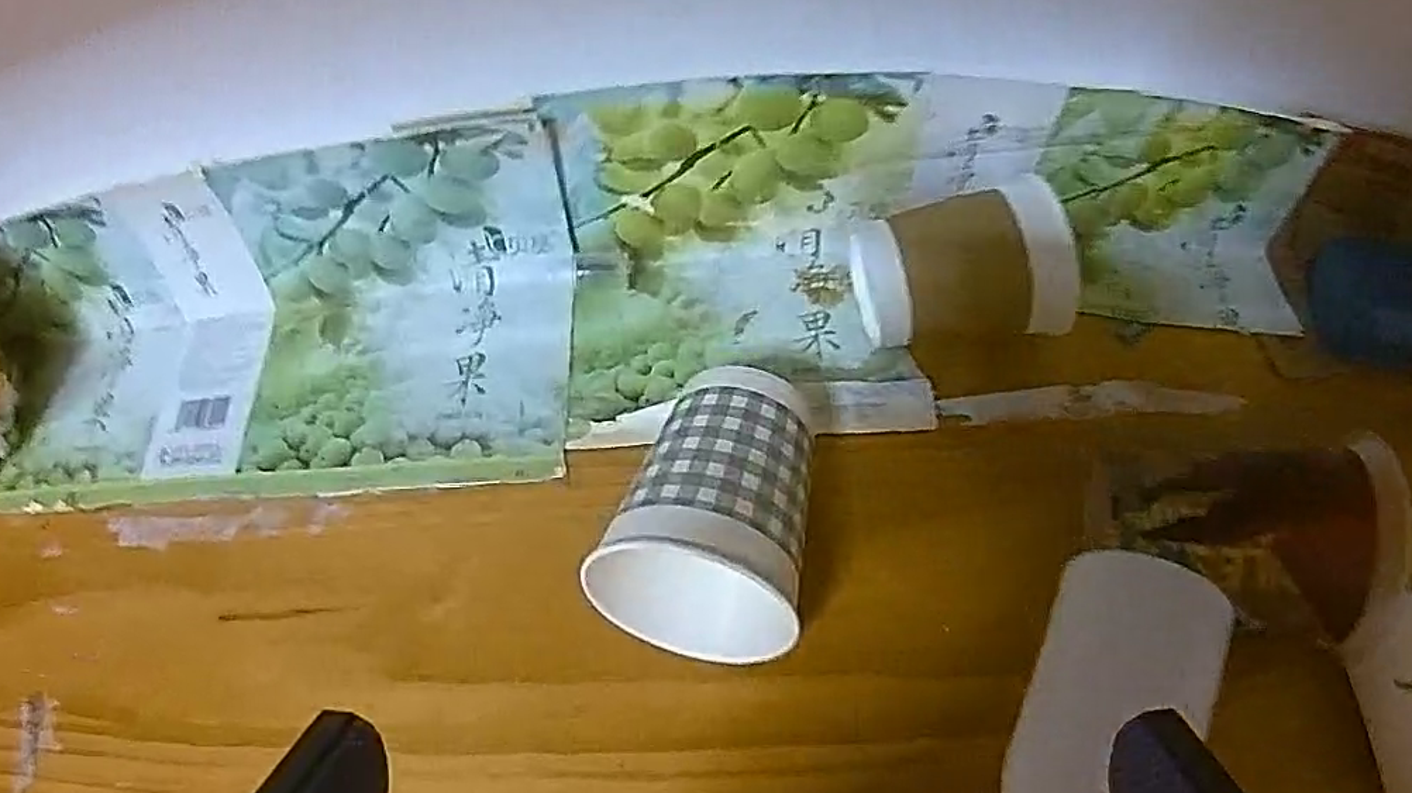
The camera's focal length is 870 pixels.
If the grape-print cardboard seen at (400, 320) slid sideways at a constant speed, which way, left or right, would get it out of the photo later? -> right
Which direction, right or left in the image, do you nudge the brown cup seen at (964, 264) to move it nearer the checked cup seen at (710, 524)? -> left
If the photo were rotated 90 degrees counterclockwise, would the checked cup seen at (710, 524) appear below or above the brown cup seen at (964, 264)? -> below
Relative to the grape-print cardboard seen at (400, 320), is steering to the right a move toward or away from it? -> away from
